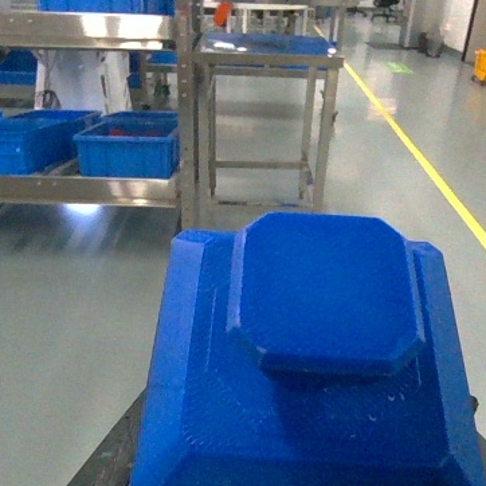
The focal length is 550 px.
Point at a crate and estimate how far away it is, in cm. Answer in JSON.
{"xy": [132, 145], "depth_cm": 194.3}
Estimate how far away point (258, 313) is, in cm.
6.2
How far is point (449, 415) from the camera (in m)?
0.067
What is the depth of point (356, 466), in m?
0.064
